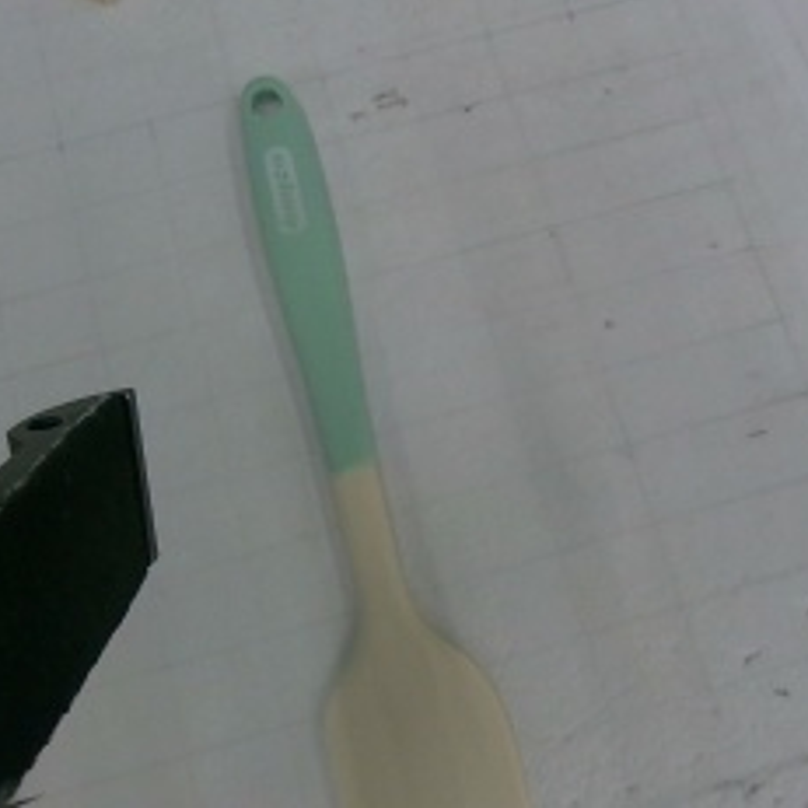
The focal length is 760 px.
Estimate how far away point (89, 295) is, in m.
0.19
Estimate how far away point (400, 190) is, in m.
0.20
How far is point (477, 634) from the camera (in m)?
0.18
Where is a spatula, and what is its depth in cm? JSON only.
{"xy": [421, 739], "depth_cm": 17.2}
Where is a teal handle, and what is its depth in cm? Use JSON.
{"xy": [285, 173], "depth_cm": 19.9}
